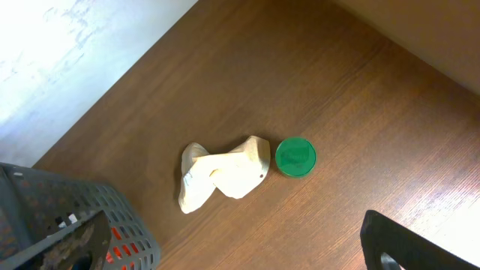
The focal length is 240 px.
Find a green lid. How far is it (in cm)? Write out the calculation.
Position in the image: (295, 157)
Edge pixels: (296, 136), (296, 178)
Size in the image = 178 - 136 = 42 px
True size: about 6.8 cm
Depth = focal length * true size / size in the image = 240 * 6.8 / 42 = 38.9 cm
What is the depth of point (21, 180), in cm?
31.0
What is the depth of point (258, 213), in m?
0.471
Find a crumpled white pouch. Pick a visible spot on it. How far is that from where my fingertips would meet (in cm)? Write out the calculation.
Where the fingertips would meet: pixel (237, 223), depth: about 9.5 cm
Crumpled white pouch: pixel (221, 174), depth: about 45.2 cm
Ahead = object depth - fingertip depth = 45.2 - 9.5 = 35.7 cm
Right of the fingertips: about -3.0 cm
Down from the fingertips: about 4.0 cm
Total distance = sqrt(ahead^2 + right^2 + down^2) = sqrt(35.7^2 + (-3.0)^2 + 4.0^2) = 36.0 cm
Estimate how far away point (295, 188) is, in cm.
46.7
